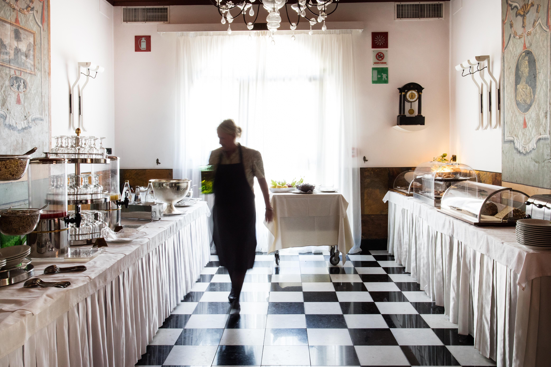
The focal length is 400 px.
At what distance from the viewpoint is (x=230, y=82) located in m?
5.44

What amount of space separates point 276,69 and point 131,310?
3947mm

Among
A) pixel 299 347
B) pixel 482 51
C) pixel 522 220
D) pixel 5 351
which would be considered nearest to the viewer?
pixel 5 351

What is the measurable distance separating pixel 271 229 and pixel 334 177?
138 centimetres

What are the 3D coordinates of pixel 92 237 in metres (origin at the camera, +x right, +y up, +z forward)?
(-1.09, -0.32, 2.37)

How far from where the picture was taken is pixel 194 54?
214 inches

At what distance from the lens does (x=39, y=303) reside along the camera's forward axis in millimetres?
1436

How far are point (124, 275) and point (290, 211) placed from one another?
2620 mm

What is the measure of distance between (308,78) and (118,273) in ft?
13.4

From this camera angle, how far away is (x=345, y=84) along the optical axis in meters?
5.40

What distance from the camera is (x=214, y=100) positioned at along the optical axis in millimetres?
5459

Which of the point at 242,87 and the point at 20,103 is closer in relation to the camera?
the point at 20,103

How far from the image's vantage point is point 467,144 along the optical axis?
497 cm

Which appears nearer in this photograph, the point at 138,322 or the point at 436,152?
the point at 138,322

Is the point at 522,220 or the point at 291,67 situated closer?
the point at 522,220

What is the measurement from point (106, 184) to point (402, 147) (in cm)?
399

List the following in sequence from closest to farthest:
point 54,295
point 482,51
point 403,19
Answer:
1. point 54,295
2. point 482,51
3. point 403,19

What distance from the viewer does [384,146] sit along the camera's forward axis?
5.54 meters

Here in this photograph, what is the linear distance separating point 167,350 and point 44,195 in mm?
1294

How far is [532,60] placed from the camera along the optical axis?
11.2ft

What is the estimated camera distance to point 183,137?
5.46m

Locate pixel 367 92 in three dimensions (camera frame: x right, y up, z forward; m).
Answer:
(1.28, 1.26, 5.50)

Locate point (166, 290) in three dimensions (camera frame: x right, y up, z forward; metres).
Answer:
(-0.85, -0.83, 3.09)
